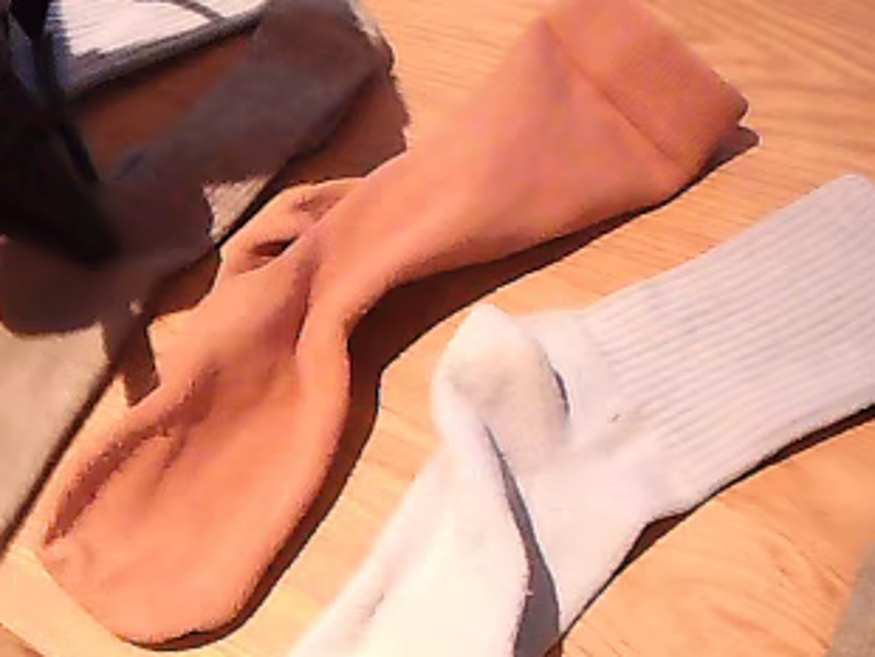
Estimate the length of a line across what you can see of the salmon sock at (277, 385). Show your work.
True span ≈ 24.1 cm
Opposite edges: (66, 588), (657, 23)
Span in the image = √((657 − 66)² + (588 − 23)²) = 818 px
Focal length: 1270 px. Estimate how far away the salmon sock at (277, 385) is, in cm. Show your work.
Distance = focal length × true span / span in the image = 1270 × 24.1 / 818 = 37.4 cm
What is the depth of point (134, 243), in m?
0.394
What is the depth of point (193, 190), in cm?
40.3
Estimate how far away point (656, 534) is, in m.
0.339
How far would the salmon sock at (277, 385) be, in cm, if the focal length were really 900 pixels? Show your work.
Distance = focal length × true span / span in the image = 900 × 24.1 / 818 = 26.5 cm
